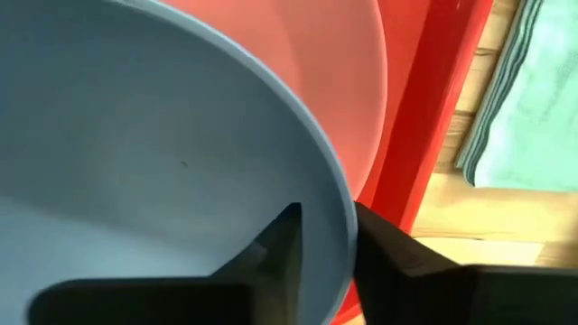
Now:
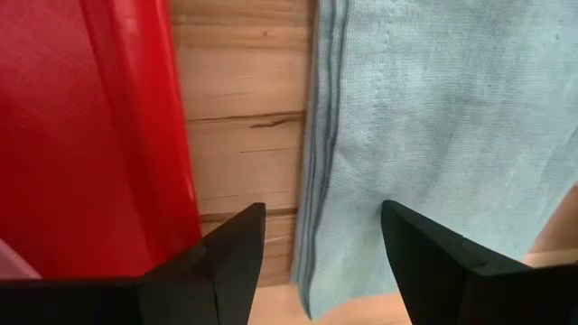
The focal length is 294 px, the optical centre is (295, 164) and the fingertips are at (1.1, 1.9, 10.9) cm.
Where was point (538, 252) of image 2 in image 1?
out of view
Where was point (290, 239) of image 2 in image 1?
[462, 136]
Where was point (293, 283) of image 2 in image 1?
[458, 169]
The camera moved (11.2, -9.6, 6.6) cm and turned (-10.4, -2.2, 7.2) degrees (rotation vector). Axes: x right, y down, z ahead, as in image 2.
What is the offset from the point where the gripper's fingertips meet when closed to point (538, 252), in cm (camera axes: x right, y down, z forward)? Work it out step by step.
Same point in image 1: out of view, so can't triangulate
Estimated depth ≈ 14.9 cm
Right of the camera ≈ 12.5 cm
Down from the camera ≈ 4.5 cm
From the fingertips = (right, down, depth) − fingertips = (12.5, 4.5, 14.9) − (1.1, 1.9, 10.9) = (11.4, 2.6, 4.0) cm
Between the fingers? no
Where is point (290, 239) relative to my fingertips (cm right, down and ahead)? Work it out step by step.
Same point in image 1: (462, 136)
Lens distortion: small
Corrected for the turn = (462, 136) rotated by (10.4, 2.2, -7.2) degrees = (476, 56)
Parallax in x = 476 − 290 = 186 px
Pixels from centre = 476 − 295 = 181 px
Depth = (focal length × move right − pixels from centre × move ahead) / parallax = (294 × 11.2 − 181 × 6.6) / 186 = (3292.8 − 1194.6) / 186 = 2098.2 / 186 = 11.3 cm
Right of the camera = (x − centre x) × depth / focal length = (290 − 295) × 11.3 / 294 = -0.2 cm
Down from the camera = (y − centre y) × depth / focal length = (239 − 164) × 11.3 / 294 = 2.9 cm
From the fingertips = (right, down, depth) − fingertips = (-0.2, 2.9, 11.3) − (1.1, 1.9, 10.9) = (-1.3, 1.0, 0.4) cm
Between the fingers? maybe
